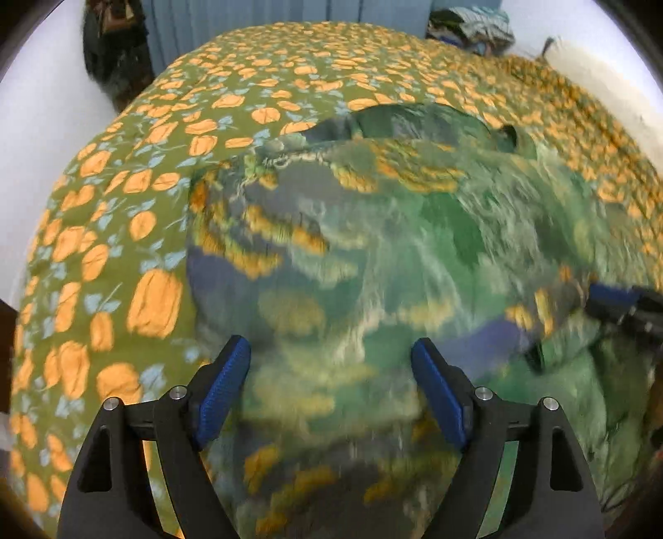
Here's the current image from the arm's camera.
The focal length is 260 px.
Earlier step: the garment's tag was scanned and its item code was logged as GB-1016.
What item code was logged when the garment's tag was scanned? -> The logged item code was GB-1016.
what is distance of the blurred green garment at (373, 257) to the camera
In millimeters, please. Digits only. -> 137
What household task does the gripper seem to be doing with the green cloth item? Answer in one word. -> Folding
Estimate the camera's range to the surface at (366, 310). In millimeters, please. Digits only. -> 125
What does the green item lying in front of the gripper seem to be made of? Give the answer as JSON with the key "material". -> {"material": "fabric"}
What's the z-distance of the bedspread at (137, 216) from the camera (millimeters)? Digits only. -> 178
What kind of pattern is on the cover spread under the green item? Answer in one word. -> Floral
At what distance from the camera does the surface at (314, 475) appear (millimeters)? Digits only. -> 93
